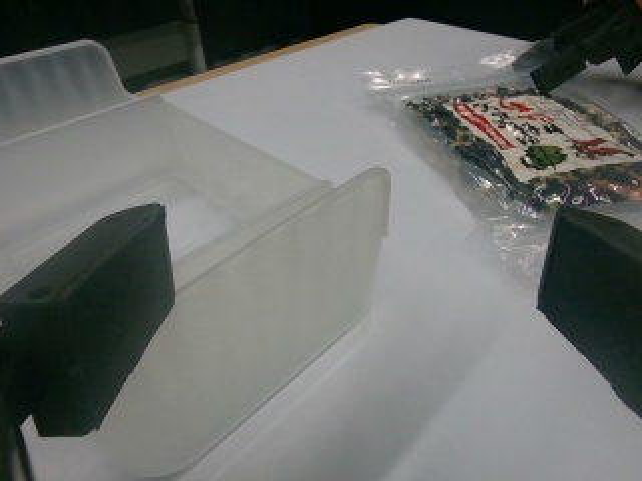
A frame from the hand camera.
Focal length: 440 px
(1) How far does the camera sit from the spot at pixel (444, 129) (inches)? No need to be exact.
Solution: 13 in
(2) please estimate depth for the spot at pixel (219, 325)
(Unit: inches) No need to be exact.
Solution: 5 in
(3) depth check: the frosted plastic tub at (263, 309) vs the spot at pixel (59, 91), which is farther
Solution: the spot at pixel (59, 91)
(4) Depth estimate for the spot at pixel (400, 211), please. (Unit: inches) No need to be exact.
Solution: 11 in
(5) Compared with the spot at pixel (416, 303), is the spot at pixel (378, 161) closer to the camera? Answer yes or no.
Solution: no
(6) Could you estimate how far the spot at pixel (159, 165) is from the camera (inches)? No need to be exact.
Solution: 12 in
